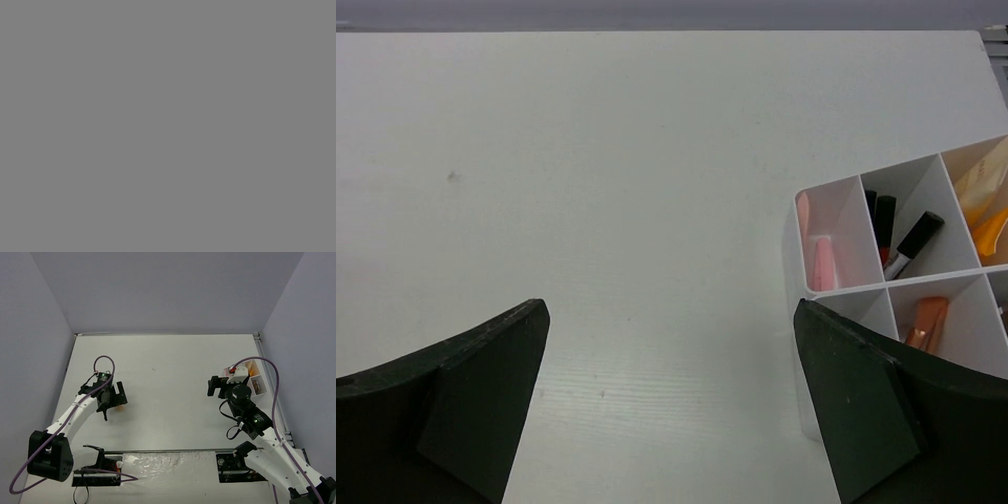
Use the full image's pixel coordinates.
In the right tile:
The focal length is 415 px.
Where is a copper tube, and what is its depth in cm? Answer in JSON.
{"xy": [926, 321], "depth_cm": 28.9}
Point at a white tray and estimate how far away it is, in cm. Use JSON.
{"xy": [844, 233], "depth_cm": 35.2}
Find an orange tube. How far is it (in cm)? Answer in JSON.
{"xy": [992, 225], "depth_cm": 26.5}
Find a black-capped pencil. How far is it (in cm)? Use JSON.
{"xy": [915, 243], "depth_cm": 29.5}
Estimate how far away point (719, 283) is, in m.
0.38
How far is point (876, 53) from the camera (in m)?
0.50
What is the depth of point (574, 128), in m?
0.49
